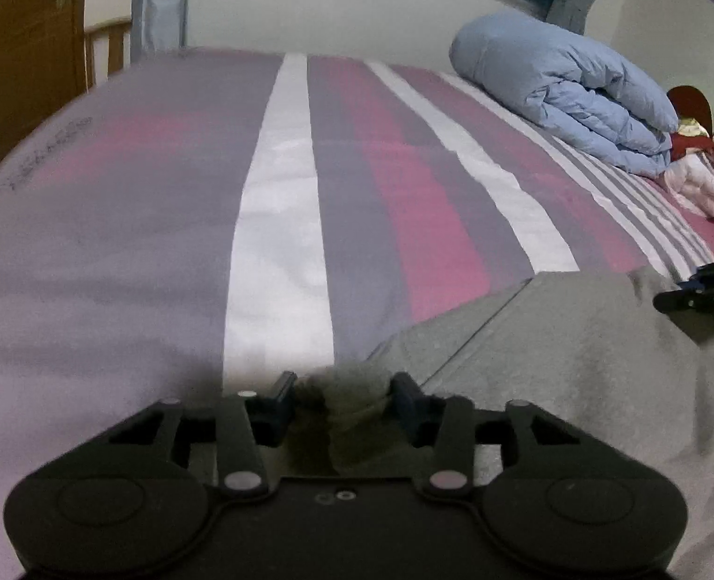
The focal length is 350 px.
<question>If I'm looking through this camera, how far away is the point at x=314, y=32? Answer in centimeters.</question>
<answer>Estimated at 103.6 cm.</answer>
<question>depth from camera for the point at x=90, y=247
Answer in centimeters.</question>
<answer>16.3 cm from the camera.</answer>
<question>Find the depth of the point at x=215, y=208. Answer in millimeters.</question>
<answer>Its depth is about 208 mm.</answer>
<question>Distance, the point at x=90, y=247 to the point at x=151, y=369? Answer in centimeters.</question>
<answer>Just about 10.3 cm.</answer>
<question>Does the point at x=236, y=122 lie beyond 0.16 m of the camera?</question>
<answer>Yes.</answer>
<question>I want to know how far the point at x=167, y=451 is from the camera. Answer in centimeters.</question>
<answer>The depth is 6.3 cm.</answer>
